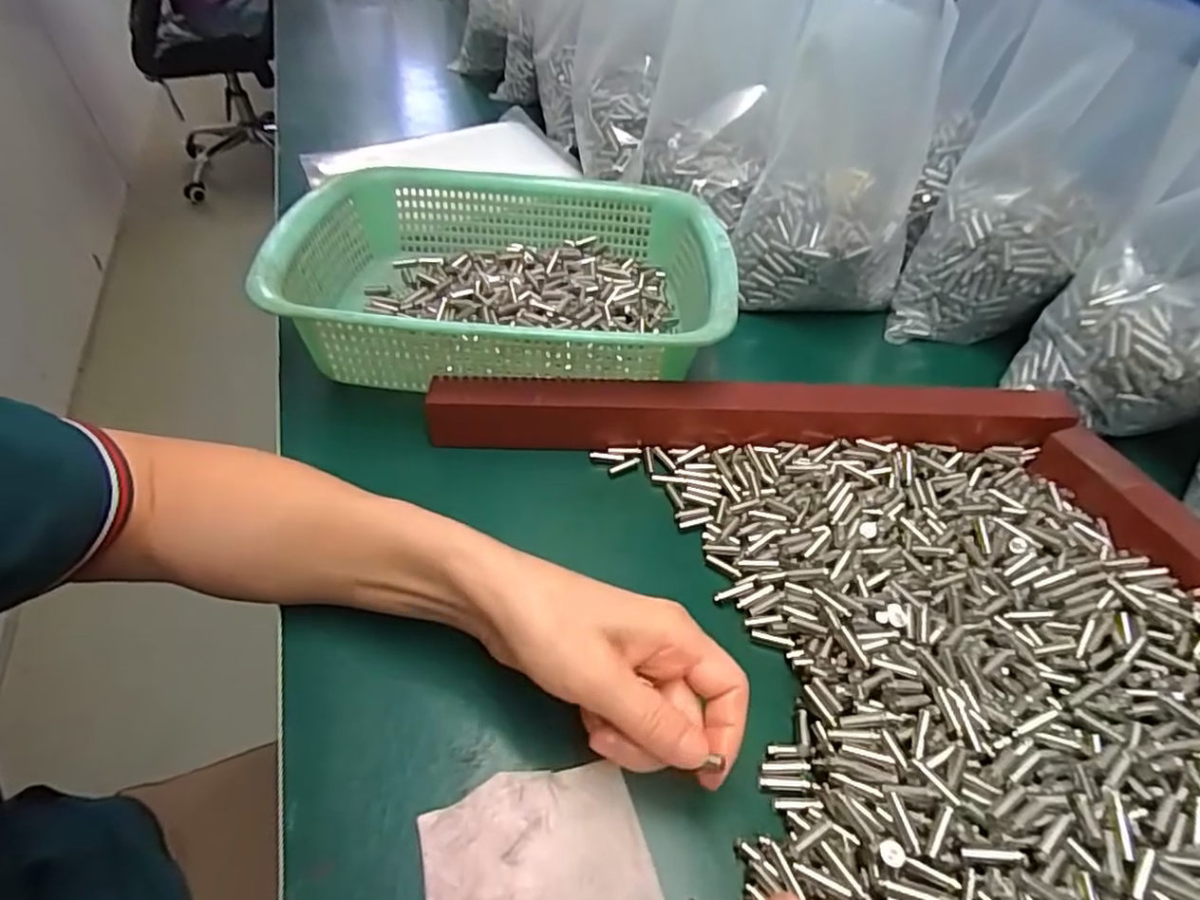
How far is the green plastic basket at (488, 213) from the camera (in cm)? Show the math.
Opposite edges: (250, 268), (737, 301)
Real span ≈ 35.0 cm
Apparent span = √((737 − 250)² + (301 − 268)²) = 488 px
Focal length ≈ 640 px
Distance = focal length × real span / apparent span = 640 × 35.0 / 488 = 45.9 cm
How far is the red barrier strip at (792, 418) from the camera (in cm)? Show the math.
Opposite edges: (425, 413), (1076, 413)
Real span ≈ 40.9 cm
Apparent span = 1076 − 425 = 651 px
Distance = focal length × real span / apparent span = 640 × 40.9 / 651 = 40.2 cm
